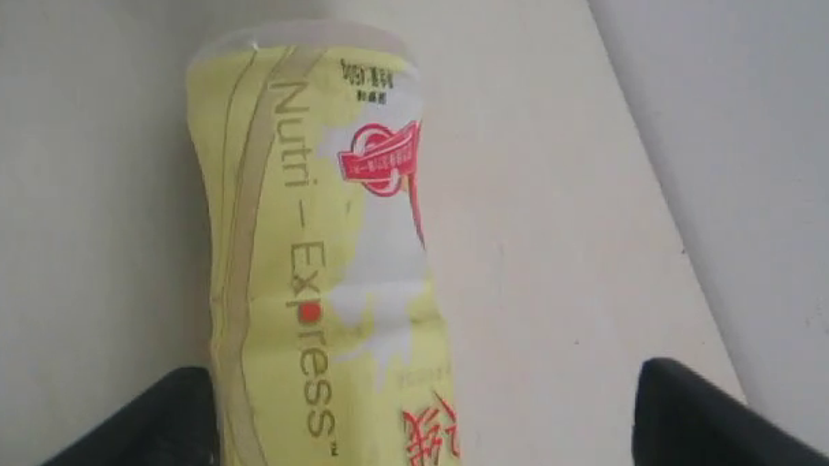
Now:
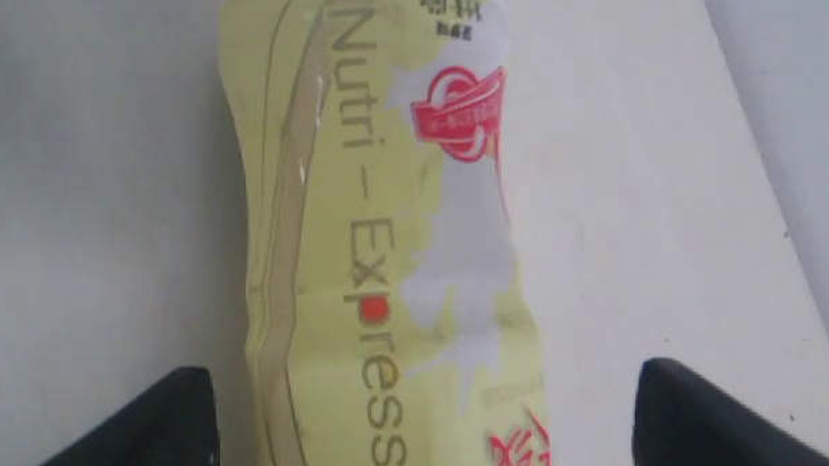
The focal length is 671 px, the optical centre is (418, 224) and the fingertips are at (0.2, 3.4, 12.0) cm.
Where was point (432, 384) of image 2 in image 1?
[354, 370]
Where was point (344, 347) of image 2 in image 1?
[286, 342]
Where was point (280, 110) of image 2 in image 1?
[235, 157]
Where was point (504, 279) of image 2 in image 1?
[416, 288]
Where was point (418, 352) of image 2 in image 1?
[343, 345]
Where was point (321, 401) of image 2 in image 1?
[268, 384]
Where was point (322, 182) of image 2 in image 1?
[269, 213]
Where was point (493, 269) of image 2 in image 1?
[406, 280]
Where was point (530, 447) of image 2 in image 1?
[438, 422]
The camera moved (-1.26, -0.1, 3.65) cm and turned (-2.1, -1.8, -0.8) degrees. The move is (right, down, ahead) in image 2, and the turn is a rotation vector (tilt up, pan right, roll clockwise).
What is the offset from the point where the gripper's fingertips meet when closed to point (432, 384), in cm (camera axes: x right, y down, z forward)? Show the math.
In image 1: (354, 370)
Lens distortion: small
Without the rotation = (354, 370) rotated by (2.1, 1.8, 0.8) degrees = (374, 343)
Disparity in x = 374 - 432 = -58 px
Pixels from centre = 374 - 418 = -44 px
Depth = (focal length * move right - pixels from centre * move ahead) / disparity = (671 * (-1.26) - (-44) * 3.65) / (-58) = (-845.46 - (-160.6)) / (-58) = -684.86 / (-58) = 11.8 cm
Right of the camera = (x - centre x) * depth / focal length = (432 - 418) * 11.8 / 671 = 0.2 cm
Down from the camera = (y - centre y) * depth / focal length = (384 - 224) * 11.8 / 671 = 2.8 cm
From the fingertips = (right, down, depth) - fingertips = (0.2, 2.8, 11.8) - (0.2, 3.4, 12.0) = (0.0, -0.6, -0.2) cm
Is that point where the fingertips would close? yes
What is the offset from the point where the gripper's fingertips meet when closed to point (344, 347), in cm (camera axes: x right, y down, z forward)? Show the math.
In image 1: (286, 342)
Lens distortion: small
Without the rotation = (286, 342) rotated by (2.1, 1.8, 0.8) degrees = (307, 315)
Disparity in x = 307 - 344 = -37 px
Pixels from centre = 307 - 418 = -111 px
Depth = (focal length * move right - pixels from centre * move ahead) / disparity = (671 * (-1.26) - (-111) * 3.65) / (-37) = (-845.46 - (-405.15)) / (-37) = -440.31 / (-37) = 11.9 cm
Right of the camera = (x - centre x) * depth / focal length = (344 - 418) * 11.9 / 671 = -1.3 cm
Down from the camera = (y - centre y) * depth / focal length = (347 - 224) * 11.9 / 671 = 2.2 cm
From the fingertips = (right, down, depth) - fingertips = (-1.3, 2.2, 11.9) - (0.2, 3.4, 12.0) = (-1.5, -1.2, -0.1) cm
Is that point where the fingertips would close? maybe
